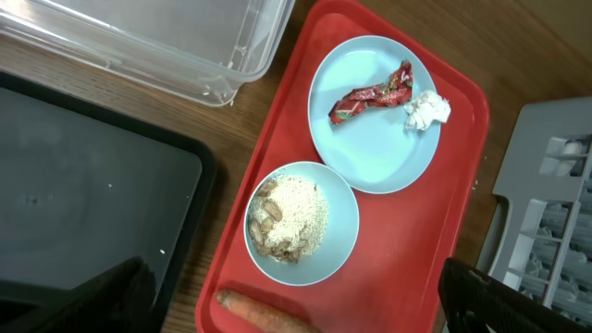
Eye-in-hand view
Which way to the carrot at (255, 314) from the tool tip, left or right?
For the carrot at (255, 314), it's left.
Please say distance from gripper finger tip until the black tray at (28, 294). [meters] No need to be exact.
Looks like 0.28 meters.
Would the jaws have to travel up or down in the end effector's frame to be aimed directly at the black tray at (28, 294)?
It's down.
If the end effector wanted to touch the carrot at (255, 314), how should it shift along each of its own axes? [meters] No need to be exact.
Move the gripper 0.04 meters to the left, 0.19 meters down and 0.13 meters forward.
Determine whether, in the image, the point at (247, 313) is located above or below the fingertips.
The point at (247, 313) appears below the fingertips in the image.
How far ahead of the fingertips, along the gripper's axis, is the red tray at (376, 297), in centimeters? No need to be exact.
Estimated 19 centimeters.
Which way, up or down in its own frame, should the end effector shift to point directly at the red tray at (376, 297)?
Move down.
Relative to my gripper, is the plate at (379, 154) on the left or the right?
Right, no doubt.
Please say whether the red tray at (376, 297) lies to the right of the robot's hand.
Yes.
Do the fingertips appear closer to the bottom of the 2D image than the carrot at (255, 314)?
No.
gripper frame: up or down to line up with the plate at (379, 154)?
To aim directly at the plate at (379, 154), the end effector must shift, in its own frame, down.
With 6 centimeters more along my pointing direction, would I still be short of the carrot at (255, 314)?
Yes.
